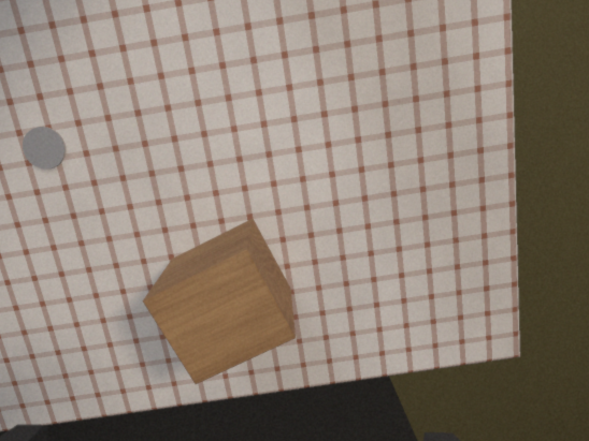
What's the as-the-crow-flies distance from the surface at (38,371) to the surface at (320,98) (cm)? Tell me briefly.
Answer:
~23.7 cm
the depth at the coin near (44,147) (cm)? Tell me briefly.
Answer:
The depth is 24.1 cm.
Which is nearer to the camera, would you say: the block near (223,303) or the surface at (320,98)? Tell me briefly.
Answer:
Going with the block near (223,303).
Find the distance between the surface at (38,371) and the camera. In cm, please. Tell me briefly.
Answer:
Estimated at 27.3 cm.
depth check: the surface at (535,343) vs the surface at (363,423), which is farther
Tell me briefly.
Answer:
The surface at (535,343), it's more distant.
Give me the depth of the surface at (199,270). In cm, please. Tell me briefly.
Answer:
It's 20.2 cm away.
